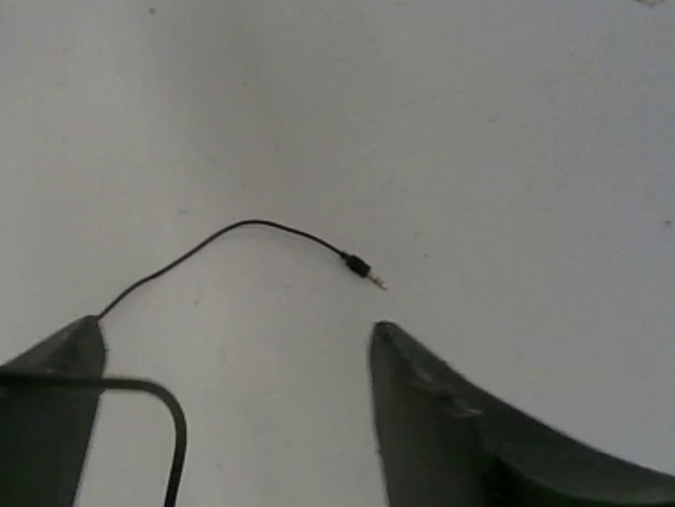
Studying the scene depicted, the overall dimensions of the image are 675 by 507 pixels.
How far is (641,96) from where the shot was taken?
22.94 inches

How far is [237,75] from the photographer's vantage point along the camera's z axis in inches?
20.52

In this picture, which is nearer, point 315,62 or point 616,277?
point 616,277

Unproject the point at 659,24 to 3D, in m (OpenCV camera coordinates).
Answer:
(0.279, -0.200, 0.647)

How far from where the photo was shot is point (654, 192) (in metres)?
0.523

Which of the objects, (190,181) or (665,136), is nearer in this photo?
(190,181)

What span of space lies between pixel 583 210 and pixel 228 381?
0.273 metres

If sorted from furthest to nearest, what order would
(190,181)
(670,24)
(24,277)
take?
(670,24), (190,181), (24,277)

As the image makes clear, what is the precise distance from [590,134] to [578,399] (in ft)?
0.727

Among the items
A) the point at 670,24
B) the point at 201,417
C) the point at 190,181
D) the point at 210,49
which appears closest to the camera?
the point at 201,417

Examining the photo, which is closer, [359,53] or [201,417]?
[201,417]

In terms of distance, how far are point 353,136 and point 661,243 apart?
0.718ft

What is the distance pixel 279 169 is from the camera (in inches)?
18.73

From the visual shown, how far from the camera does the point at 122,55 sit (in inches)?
20.22

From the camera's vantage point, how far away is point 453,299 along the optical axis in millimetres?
440

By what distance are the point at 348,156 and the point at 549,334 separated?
17.4 centimetres

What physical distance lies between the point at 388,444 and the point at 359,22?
1.628 feet

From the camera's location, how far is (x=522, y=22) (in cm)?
61.5

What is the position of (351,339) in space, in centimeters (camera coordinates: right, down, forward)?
(0.8, 5.0, 41.2)

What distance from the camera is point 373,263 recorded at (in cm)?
44.5

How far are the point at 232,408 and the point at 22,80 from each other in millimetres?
286

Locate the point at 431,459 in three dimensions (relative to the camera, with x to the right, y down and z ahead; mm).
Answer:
(14, 30, 106)

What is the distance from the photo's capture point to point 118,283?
1.328ft
